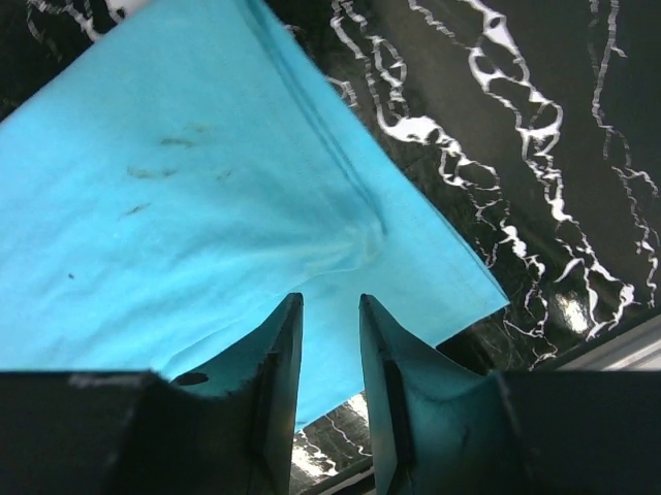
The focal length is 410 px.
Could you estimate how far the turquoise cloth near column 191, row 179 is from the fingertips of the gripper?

It's 11.7 centimetres.

